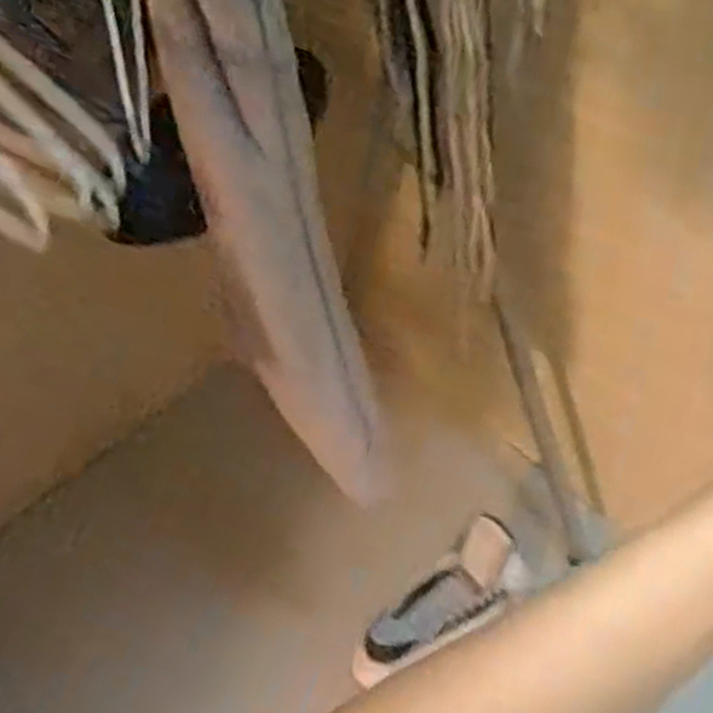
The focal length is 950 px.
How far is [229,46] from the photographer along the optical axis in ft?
1.71

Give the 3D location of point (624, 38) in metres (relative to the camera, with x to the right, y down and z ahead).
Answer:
(0.246, -0.292, 0.839)

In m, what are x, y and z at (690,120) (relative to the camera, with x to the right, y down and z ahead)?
(0.319, -0.226, 0.870)

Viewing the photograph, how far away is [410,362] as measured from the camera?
137.6 centimetres

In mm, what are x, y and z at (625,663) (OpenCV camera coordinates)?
(91, 103, 312)

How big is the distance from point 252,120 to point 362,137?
0.58 meters

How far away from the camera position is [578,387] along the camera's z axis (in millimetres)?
1250

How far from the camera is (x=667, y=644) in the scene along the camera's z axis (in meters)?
0.31

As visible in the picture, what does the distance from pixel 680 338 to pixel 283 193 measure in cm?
67.8

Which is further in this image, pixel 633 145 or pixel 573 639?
pixel 633 145

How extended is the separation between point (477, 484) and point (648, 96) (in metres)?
0.78

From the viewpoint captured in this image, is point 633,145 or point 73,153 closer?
point 73,153

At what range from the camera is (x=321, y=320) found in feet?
2.22

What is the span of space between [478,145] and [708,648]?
21.40 inches

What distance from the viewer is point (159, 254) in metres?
0.88

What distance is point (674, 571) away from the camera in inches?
12.02

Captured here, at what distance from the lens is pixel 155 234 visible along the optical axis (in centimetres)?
87.3

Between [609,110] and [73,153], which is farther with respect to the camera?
[609,110]

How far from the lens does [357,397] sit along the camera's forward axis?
2.452 ft

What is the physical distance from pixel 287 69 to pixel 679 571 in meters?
0.37

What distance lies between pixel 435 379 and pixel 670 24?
69.1 cm
